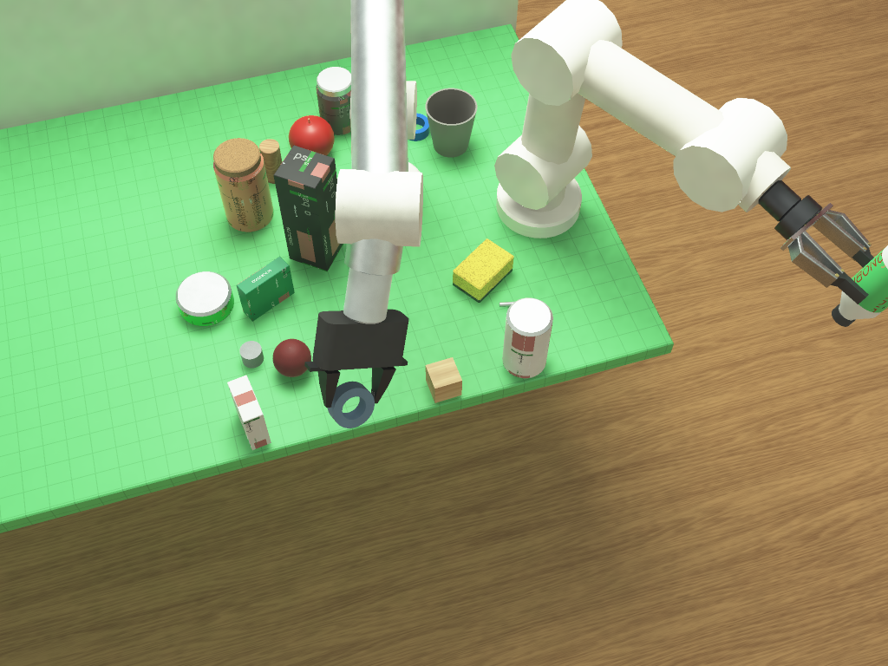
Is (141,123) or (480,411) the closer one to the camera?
(141,123)

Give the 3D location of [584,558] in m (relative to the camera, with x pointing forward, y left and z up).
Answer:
(2.104, -0.279, -0.448)

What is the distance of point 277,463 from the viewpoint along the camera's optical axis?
2.215m

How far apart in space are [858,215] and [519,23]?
3.484ft

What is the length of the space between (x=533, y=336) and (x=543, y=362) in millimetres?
91

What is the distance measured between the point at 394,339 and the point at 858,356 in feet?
4.824

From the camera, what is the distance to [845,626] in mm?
2030

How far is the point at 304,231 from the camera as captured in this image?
1610 millimetres

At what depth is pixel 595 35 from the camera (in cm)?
142.0

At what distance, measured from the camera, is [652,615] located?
2041 millimetres

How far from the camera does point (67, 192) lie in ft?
5.793

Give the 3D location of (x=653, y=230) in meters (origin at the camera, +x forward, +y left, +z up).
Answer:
(2.564, -0.508, 0.249)

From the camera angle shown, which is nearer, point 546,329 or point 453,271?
point 546,329

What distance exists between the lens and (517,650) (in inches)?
78.80

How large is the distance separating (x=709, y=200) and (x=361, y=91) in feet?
1.637

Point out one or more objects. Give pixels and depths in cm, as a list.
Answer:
- box (309, 206): 155.3 cm
- jar (335, 98): 176.5 cm

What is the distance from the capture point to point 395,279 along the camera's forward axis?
167.1cm

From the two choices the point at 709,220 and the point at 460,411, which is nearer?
the point at 460,411
